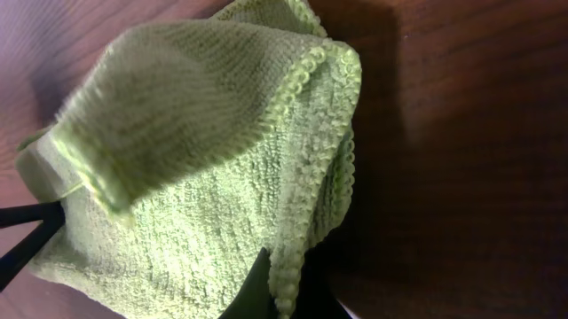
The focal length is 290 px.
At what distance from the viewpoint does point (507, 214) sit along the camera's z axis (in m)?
0.063

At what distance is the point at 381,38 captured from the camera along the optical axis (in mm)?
73

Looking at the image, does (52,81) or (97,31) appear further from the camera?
(52,81)

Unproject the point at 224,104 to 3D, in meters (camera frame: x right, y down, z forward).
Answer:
(-0.017, -0.016, 0.087)

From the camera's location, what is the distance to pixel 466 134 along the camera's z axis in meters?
0.065

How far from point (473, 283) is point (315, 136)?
0.171 feet

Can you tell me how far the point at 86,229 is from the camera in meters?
0.199

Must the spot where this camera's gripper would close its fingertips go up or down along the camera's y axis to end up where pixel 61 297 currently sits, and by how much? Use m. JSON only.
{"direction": "down", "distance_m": 0.101}

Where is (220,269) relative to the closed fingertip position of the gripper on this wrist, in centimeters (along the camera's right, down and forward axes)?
(-2.5, 1.1, 2.2)

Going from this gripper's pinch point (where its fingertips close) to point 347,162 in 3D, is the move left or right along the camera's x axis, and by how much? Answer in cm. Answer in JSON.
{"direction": "right", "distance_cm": 1.9}

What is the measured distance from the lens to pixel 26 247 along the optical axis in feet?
0.677

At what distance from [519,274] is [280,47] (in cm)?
7.9

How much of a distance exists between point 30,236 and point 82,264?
51mm

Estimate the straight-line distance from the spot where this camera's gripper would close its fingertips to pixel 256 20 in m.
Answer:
0.082

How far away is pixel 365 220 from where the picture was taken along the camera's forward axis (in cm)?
8.3

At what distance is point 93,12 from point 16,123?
8.31 inches

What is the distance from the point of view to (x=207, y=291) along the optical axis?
0.403 ft

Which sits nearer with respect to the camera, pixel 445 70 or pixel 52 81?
pixel 445 70

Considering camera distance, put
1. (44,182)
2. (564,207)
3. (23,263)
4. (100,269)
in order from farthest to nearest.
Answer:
(44,182) → (23,263) → (100,269) → (564,207)

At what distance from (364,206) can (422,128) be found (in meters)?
0.027

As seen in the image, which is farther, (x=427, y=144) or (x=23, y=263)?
(x=23, y=263)

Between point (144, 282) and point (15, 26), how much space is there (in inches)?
10.50

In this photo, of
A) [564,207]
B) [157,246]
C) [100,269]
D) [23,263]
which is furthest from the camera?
[23,263]

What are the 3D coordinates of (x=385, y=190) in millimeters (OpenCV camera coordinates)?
(29, 9, 79)

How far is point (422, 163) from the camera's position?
0.236 ft

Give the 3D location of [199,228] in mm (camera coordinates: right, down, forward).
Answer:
(-35, 30, 122)

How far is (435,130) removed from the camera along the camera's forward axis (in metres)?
0.069
